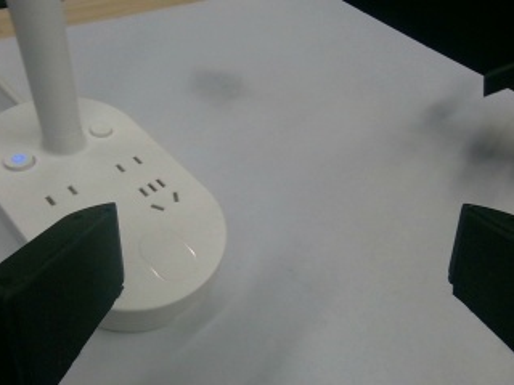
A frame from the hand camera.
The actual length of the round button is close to 3.5 centimetres.
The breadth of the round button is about 2.3 centimetres.
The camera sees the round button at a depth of 19.1 centimetres.
